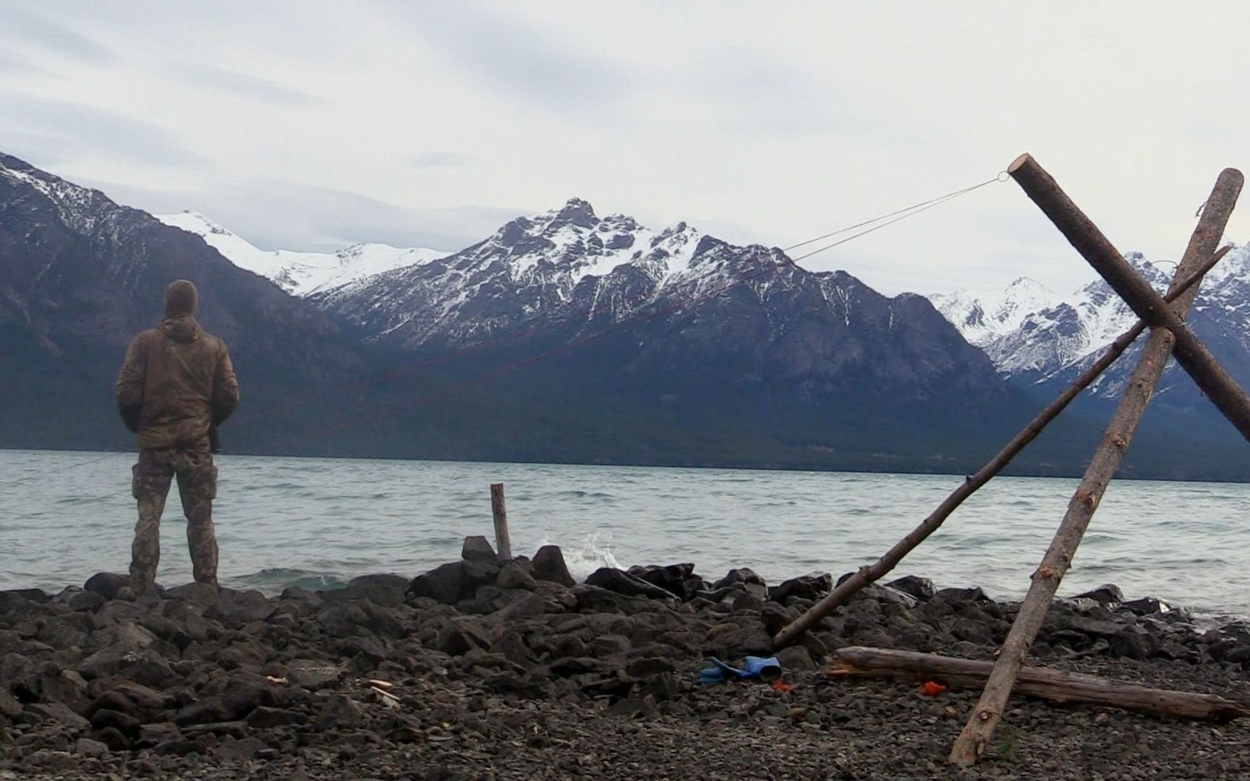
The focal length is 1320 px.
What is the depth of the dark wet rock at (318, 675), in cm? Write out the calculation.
Edge pixels: (287, 674), (341, 676)
True span ≈ 37.4 cm
Span in the image = sqrt((341 - 287)^2 + (676 - 674)^2) = 54 px
Depth = focal length * true span / span in the image = 1320 * 37.4 / 54 = 914.2 cm
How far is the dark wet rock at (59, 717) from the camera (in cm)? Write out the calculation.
Edge pixels: (28, 703), (90, 727)
True span ≈ 39.5 cm
Span in the image = sqrt((90 - 28)^2 + (727 - 703)^2) = 66 px
Depth = focal length * true span / span in the image = 1320 * 39.5 / 66 = 790.0 cm
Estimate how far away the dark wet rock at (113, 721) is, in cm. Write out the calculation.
Edge pixels: (92, 716), (140, 727)
True span ≈ 29.1 cm
Span in the image = sqrt((140 - 92)^2 + (727 - 716)^2) = 49 px
Depth = focal length * true span / span in the image = 1320 * 29.1 / 49 = 783.9 cm
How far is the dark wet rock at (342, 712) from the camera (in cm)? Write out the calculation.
Edge pixels: (317, 714), (363, 714)
True span ≈ 27.5 cm
Span in the image = 363 - 317 = 46 px
Depth = focal length * true span / span in the image = 1320 * 27.5 / 46 = 789.1 cm
